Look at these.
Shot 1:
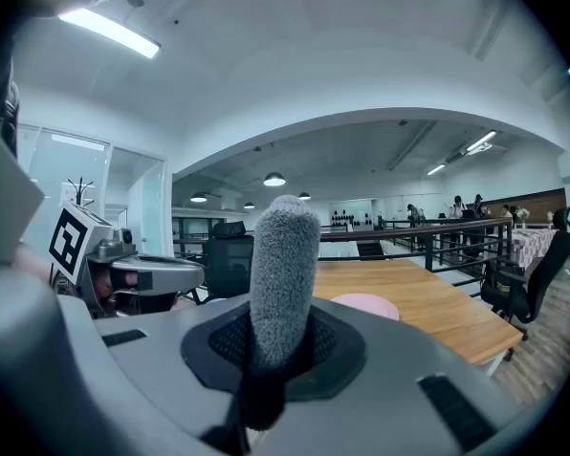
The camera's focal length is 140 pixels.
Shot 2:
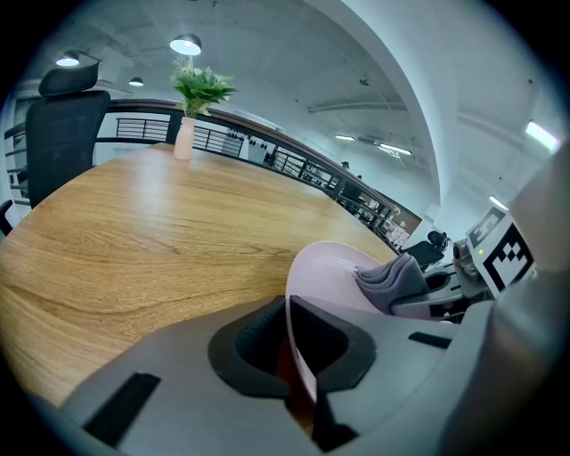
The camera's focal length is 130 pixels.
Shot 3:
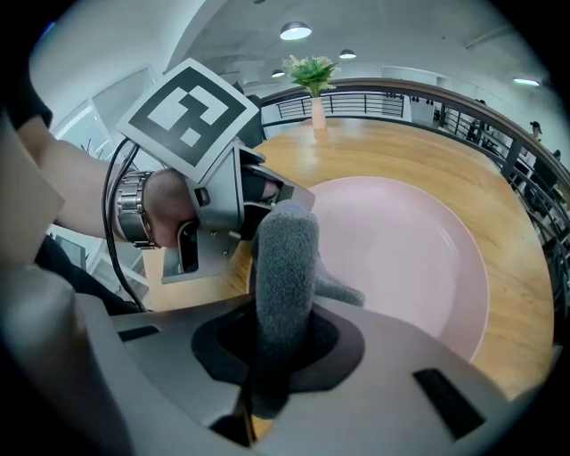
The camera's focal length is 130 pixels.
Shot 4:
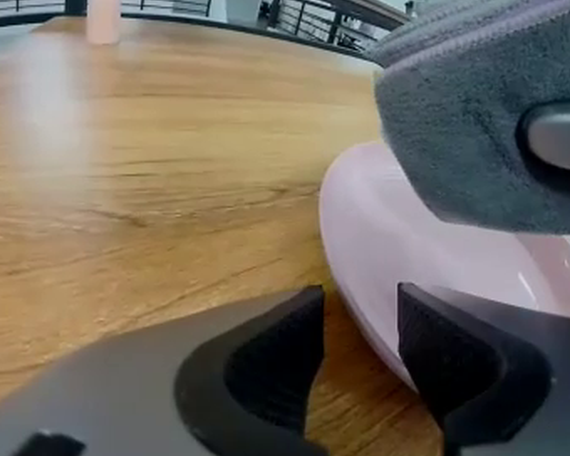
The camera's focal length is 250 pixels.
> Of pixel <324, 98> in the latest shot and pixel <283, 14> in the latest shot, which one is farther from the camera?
pixel <283, 14> in the latest shot
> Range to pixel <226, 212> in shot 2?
0.7 ft
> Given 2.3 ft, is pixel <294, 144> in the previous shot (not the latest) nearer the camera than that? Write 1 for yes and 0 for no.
1
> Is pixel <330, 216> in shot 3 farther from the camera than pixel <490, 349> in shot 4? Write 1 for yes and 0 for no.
1
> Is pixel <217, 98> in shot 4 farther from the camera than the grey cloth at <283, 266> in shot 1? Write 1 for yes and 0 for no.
1
